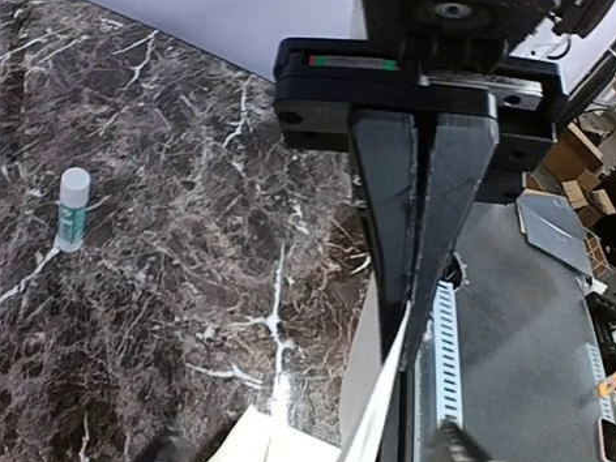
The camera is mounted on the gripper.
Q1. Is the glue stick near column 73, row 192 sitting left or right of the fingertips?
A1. left

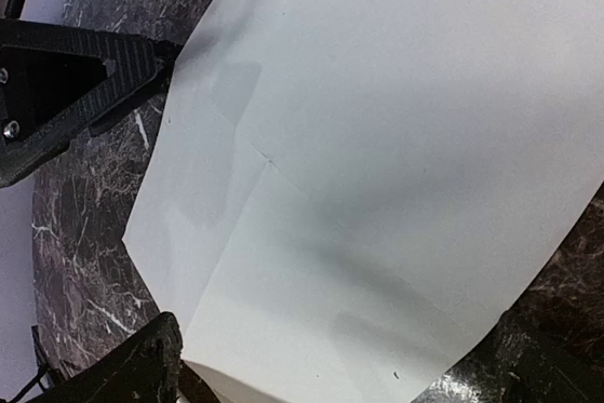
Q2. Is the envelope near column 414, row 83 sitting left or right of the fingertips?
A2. right

